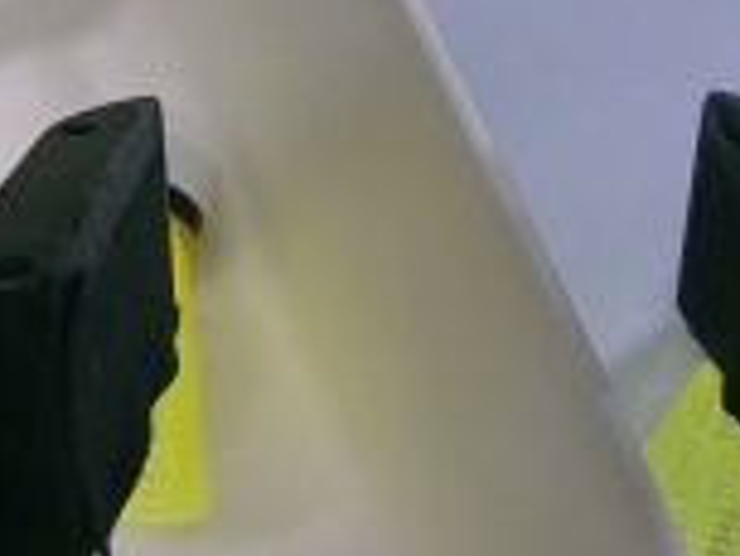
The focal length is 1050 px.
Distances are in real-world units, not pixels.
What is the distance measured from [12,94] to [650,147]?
0.161 meters

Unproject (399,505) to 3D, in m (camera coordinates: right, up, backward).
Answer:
(0.007, -0.052, -0.245)

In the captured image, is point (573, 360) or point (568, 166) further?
point (568, 166)

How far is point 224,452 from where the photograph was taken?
24.0cm

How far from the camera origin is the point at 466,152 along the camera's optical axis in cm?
11.3

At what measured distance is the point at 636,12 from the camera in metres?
0.279

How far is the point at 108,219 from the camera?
3.42 inches

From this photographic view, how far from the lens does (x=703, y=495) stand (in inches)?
10.23

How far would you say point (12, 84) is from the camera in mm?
244

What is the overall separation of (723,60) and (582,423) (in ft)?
0.646

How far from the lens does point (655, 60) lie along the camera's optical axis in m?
0.278

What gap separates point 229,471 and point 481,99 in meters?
0.111

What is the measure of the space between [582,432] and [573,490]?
1.3 centimetres

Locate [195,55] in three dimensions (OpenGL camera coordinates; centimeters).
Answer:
(-4.1, 5.3, -24.5)

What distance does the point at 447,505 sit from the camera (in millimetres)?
248

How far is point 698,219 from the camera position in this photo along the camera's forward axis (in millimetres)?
110

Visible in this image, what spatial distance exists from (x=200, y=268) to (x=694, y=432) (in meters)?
0.126

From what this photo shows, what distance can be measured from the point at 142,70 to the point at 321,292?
0.224 ft

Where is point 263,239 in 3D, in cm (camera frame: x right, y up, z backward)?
(-2.5, 0.9, -24.5)

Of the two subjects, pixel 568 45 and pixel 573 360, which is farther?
pixel 568 45

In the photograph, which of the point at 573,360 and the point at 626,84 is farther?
the point at 626,84
